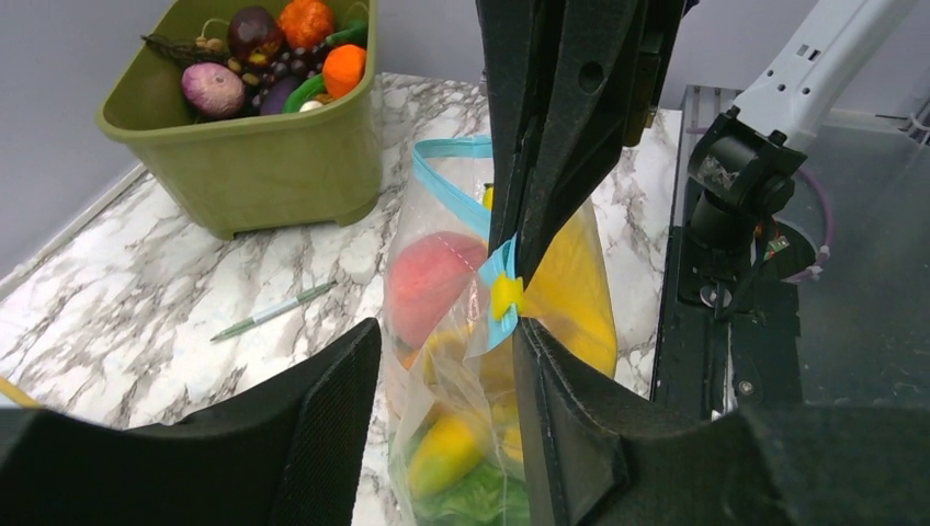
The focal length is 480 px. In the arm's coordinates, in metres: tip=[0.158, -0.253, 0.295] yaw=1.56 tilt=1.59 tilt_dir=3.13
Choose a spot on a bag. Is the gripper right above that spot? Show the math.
Bag: pixel (456, 449)
Spot straight below the gripper: (463, 427)
Error right in the image ~ -0.003 m
Error up in the image ~ -0.007 m
Image right, in the arm's axes = (cos(yaw), sin(yaw)) = (cos(1.56), sin(1.56)) = (0.011, 1.000)
Image up, in the arm's axes = (-sin(yaw), cos(yaw)) = (-1.000, 0.011)
Move = error right * image right + error up * image up = -0.003 * (0.011, 1.000) + (-0.007) * (-1.000, 0.011) = (0.007, -0.003) m
Target = tip + move = (0.158, -0.253) + (0.007, -0.003) = (0.165, -0.256) m
Length of the move = sqrt(0.007**2 + (-0.003)**2) = 0.008 m
Lined up (within 0.02 m)? 0.008 < 0.02, so yes
